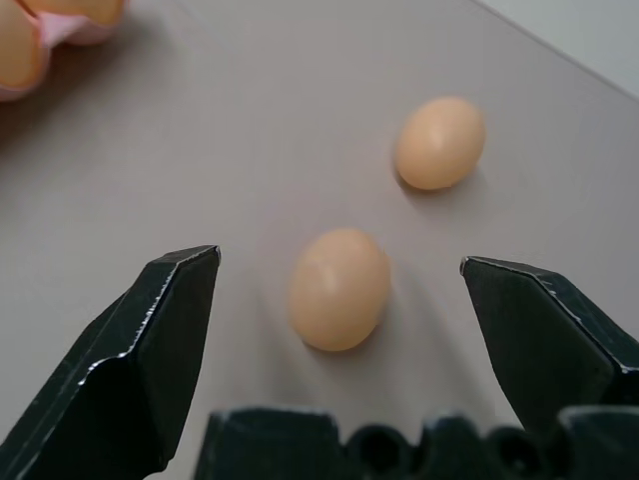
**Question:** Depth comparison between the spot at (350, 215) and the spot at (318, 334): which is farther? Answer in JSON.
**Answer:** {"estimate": "spot at (350, 215)"}

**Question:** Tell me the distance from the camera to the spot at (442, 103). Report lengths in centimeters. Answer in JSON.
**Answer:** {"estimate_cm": 17.1}

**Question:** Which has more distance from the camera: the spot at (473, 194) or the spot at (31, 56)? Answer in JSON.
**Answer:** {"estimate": "spot at (473, 194)"}

